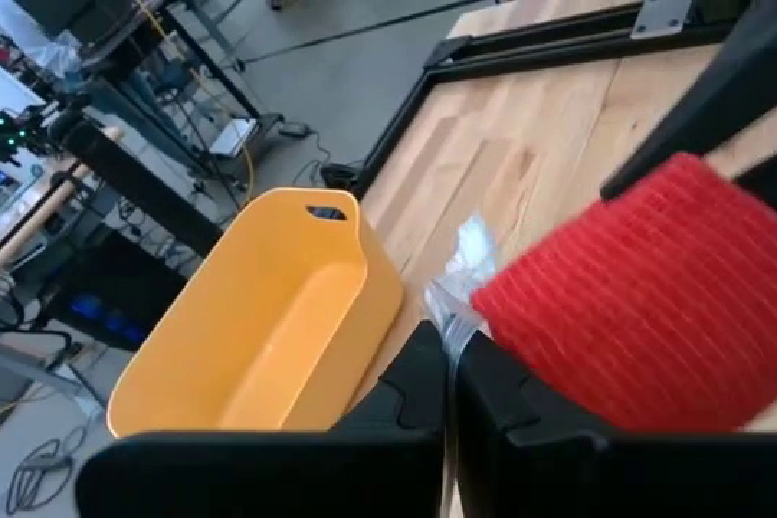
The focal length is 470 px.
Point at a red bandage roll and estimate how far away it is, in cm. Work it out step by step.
Location: (669, 310)
Edge pixels: (588, 209), (751, 417)
Span in pixels = √((751 - 588)² + (417 - 209)²) = 264 px
Actual span ≈ 4.6 cm
Depth = focal length × actual span / span in pixels = 470 × 4.6 / 264 = 8.2 cm
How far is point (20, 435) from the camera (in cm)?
253.5
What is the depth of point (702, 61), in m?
0.468
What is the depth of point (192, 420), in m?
0.478
